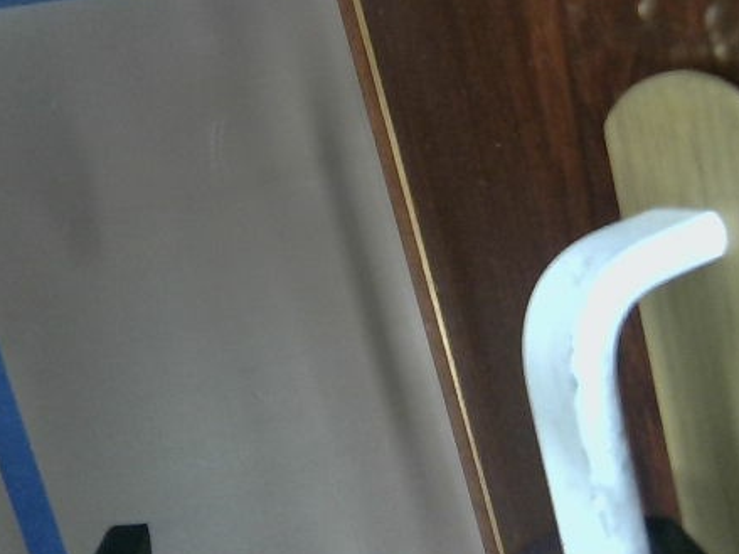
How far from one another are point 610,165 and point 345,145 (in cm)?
11.8

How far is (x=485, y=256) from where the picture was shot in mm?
241

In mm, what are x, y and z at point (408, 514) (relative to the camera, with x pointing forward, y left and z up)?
(309, -15, -92)

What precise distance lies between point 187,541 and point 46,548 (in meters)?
0.046

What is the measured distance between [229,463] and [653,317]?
6.49 inches

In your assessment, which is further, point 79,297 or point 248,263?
point 248,263

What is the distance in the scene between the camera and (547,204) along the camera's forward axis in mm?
203

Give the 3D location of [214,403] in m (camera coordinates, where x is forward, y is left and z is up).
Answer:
(0.270, 0.053, -0.043)

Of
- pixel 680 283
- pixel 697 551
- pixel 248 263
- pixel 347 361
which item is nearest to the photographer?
pixel 697 551

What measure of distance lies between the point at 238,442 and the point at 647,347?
155 mm

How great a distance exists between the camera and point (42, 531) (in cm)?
25.2

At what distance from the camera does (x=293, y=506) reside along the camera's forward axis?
288 millimetres

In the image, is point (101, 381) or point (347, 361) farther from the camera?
point (347, 361)

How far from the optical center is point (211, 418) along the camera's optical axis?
0.270m

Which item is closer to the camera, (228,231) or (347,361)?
(228,231)

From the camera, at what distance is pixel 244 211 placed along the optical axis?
0.264 meters

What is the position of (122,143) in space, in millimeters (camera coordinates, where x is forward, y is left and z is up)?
(244, 78, 42)

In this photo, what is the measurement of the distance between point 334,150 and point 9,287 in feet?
0.377

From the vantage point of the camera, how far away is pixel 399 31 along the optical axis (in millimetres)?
239

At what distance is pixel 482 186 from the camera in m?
0.229

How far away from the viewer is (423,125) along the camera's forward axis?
0.805ft

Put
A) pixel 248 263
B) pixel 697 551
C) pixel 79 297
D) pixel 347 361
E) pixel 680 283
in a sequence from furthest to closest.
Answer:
pixel 347 361 > pixel 248 263 > pixel 79 297 > pixel 680 283 > pixel 697 551

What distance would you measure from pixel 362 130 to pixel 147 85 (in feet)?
0.249
